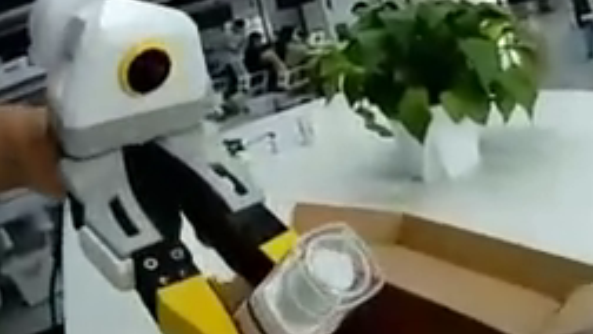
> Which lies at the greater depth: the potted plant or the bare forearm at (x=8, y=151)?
the potted plant
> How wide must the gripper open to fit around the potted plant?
28.7 cm
